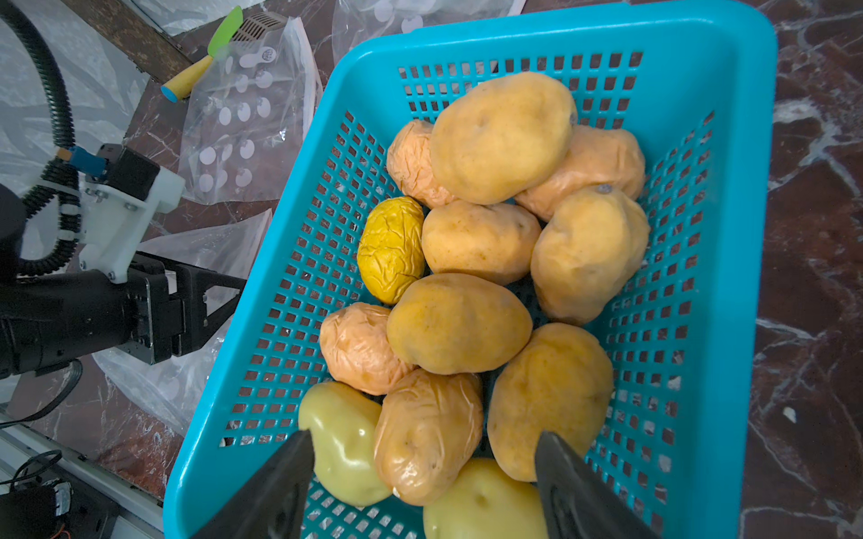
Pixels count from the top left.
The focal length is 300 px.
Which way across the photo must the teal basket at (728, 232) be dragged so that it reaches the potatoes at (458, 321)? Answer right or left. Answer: left
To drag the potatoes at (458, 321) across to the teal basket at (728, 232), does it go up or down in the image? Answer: up
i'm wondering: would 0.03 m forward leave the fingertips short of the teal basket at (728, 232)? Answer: Yes
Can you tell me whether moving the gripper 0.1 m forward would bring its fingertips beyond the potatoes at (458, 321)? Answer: Yes
